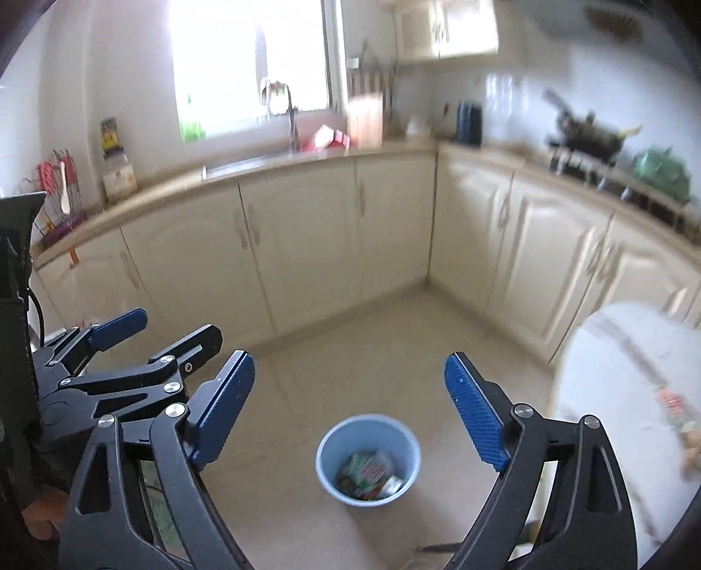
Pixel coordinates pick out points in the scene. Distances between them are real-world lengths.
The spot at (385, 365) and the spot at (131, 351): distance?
1031 mm

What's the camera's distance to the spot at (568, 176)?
660 mm

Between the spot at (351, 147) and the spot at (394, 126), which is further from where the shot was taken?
the spot at (394, 126)

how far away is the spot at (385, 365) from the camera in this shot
1051 mm

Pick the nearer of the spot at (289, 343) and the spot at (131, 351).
the spot at (131, 351)

